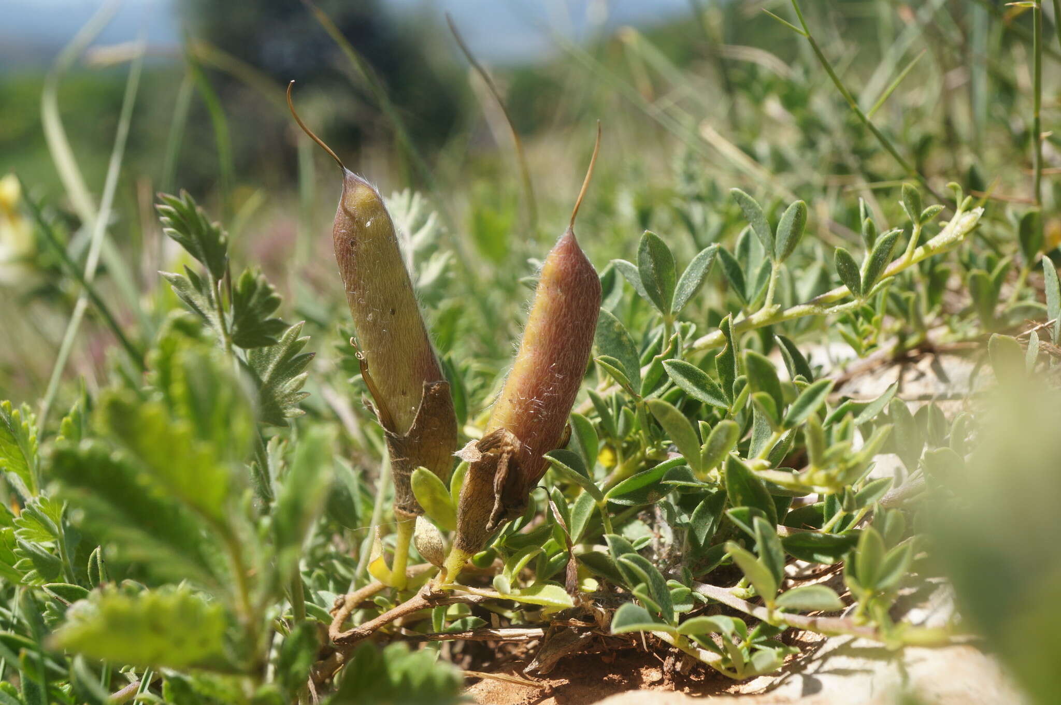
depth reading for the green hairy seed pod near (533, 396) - 83 mm
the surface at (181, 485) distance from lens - 59 mm
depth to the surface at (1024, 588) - 57 mm
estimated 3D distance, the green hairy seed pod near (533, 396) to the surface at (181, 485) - 32 mm
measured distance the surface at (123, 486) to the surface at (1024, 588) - 55 mm
